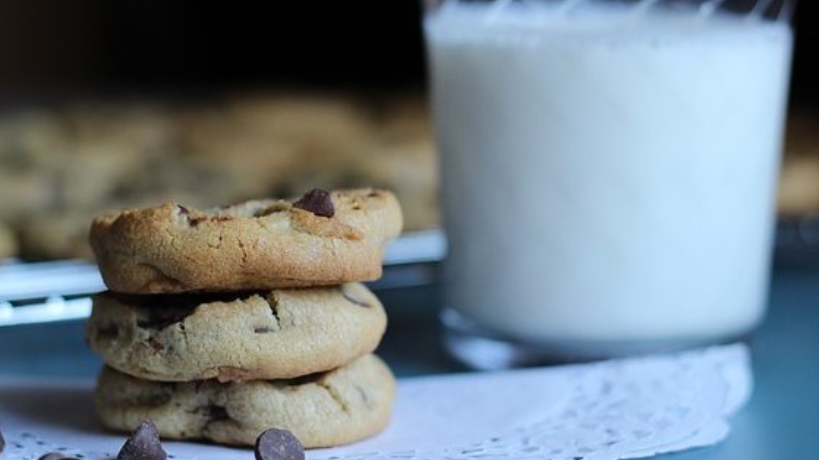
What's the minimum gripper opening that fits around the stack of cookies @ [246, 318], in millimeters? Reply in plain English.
From the image, the width of the stack of cookies @ [246, 318] is estimated at 58 mm.
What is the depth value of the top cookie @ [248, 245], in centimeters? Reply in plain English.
Measured from the camera, the top cookie @ [248, 245] is 42.9 cm away.
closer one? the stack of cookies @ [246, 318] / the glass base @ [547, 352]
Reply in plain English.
Comparing the stack of cookies @ [246, 318] with the glass base @ [547, 352], the nearer to the camera is the stack of cookies.
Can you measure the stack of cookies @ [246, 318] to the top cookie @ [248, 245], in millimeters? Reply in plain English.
Straight-line distance, the stack of cookies @ [246, 318] to the top cookie @ [248, 245]: 15 mm.
